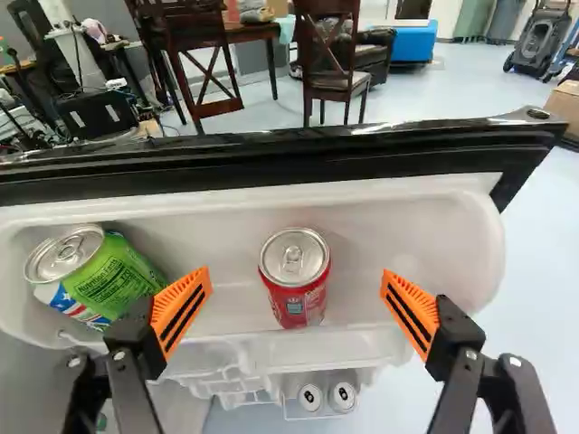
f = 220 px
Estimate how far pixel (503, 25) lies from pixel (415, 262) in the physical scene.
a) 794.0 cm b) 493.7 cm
a
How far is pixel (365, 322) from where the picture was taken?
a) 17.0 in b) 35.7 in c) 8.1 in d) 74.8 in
c
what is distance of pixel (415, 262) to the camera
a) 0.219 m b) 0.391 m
a
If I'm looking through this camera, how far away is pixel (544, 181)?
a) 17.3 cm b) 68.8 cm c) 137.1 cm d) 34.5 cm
c
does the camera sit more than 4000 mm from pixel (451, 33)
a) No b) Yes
b
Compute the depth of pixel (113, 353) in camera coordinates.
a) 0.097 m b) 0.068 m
a
